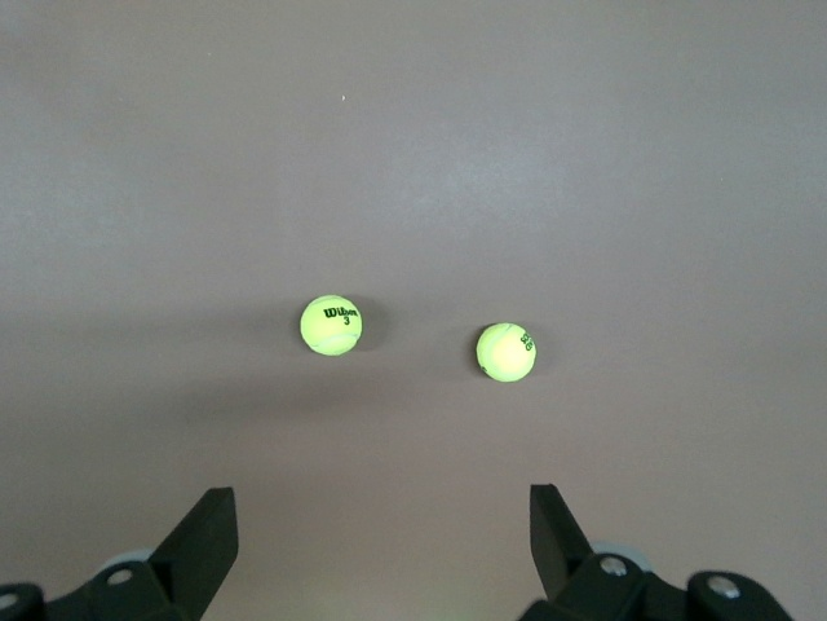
**Question:** How far is the yellow-green Wilson tennis ball near (331,317) from me, looking through this camera?
[A] 43.5 inches
[B] 21.2 inches
**Answer:** B

**Question:** Say the move that gets the fingers lined up with the yellow-green Wilson tennis ball near (331,317).
[A] 3.0 inches left / 0.4 inches up
[B] 3.0 inches right / 0.4 inches up
**Answer:** A

